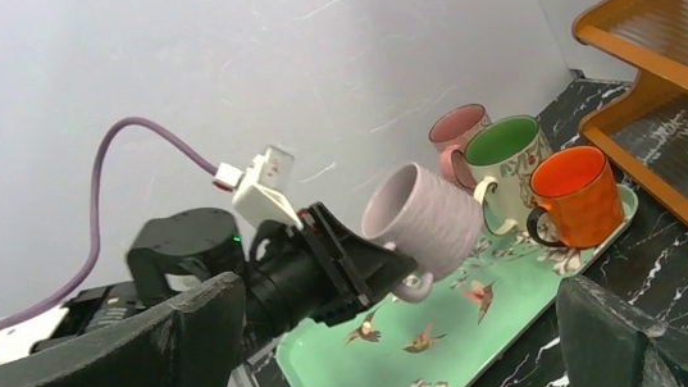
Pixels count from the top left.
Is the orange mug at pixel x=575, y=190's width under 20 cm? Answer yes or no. yes
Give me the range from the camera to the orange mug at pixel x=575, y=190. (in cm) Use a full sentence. From where the picture was taken, the orange mug at pixel x=575, y=190 is about 58.0 cm away.
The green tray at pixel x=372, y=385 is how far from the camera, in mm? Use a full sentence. Measured from the camera, the green tray at pixel x=372, y=385 is 638 mm away.
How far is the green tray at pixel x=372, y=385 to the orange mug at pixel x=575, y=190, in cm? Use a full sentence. In the real scene, the green tray at pixel x=372, y=385 and the orange mug at pixel x=575, y=190 are separated by 31.6 cm, point to point.
